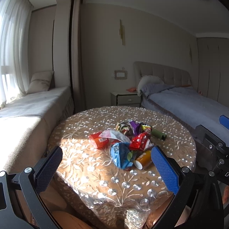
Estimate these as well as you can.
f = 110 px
Distance from camera to the blue wrapper at <121, 156>: does it exceed 500 millimetres? Answer yes or no. -> No.
Is it the case that the bed at <194, 105> lies farther from the camera than the red wrapper at <141, 141>? Answer yes or no. -> Yes.
Depth reading at the white wrapper at <114, 134>? No need to be exact. -> I'd estimate 404 millimetres.
Straight-line distance, the point at <99, 125> to the green tube at <158, 134>? No need to be exact. -> Around 319 millimetres, point to point.
depth of the orange-red packet at <98, 141>
No need to be exact. -> That's 405 millimetres.
whats closer to the camera the orange cup at <143, 159> or the green tube at <158, 134> -> The orange cup is closer.
